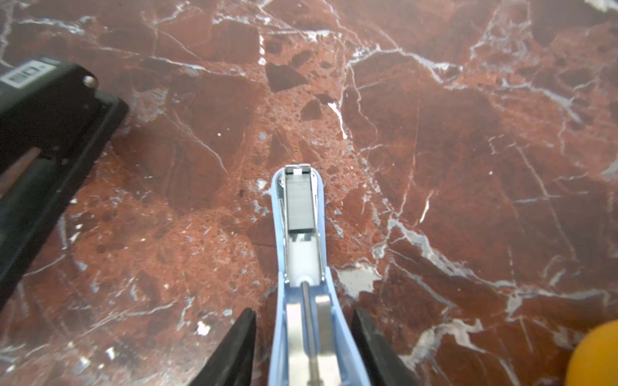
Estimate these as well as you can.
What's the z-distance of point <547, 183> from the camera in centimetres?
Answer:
12.7 centimeters.
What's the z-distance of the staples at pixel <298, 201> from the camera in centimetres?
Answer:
10.9 centimeters.
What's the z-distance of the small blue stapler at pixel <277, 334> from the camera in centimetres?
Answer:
8.0 centimeters.
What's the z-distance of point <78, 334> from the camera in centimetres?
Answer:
10.3 centimeters.
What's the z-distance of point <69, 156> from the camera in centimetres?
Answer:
12.3 centimeters.
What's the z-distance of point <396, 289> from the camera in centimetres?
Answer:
10.9 centimeters.
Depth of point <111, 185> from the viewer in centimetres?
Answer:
12.7 centimeters.
